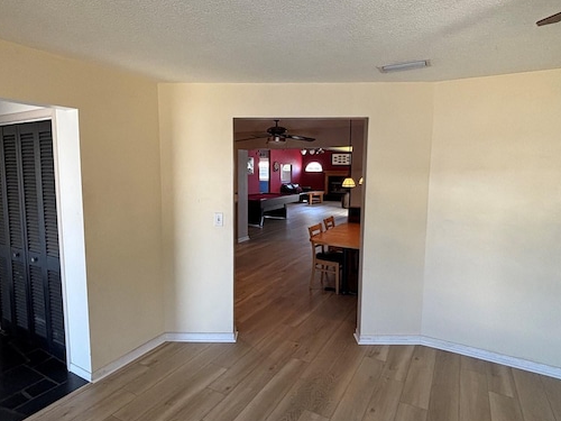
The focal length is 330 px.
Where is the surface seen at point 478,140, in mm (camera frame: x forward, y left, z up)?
(2808, -1609, 571)

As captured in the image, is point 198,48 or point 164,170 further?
point 164,170

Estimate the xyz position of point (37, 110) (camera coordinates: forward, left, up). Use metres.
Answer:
(2.43, 1.84, 0.76)

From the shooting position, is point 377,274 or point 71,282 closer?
point 71,282

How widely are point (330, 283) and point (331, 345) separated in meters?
1.73

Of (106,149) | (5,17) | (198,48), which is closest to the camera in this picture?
(5,17)

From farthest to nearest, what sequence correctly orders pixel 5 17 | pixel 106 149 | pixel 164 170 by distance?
pixel 164 170, pixel 106 149, pixel 5 17

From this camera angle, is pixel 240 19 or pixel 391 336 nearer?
pixel 240 19

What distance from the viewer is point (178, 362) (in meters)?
2.82

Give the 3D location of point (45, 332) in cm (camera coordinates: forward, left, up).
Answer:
(282, 204, -106)

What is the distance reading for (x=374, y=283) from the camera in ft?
10.2

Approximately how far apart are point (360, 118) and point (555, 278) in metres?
1.95

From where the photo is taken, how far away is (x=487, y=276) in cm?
289

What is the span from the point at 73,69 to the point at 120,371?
2319 mm

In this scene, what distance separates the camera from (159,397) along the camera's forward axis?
2379mm

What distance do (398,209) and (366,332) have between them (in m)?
1.18

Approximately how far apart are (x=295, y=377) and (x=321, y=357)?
380mm

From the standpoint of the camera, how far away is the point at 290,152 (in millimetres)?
17015

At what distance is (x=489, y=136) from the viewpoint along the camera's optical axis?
2.77 metres

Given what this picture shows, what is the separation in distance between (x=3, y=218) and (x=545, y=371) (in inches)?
189

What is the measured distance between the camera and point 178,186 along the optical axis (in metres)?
2.98

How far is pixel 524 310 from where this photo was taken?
2.80 metres

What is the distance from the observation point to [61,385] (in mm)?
2450
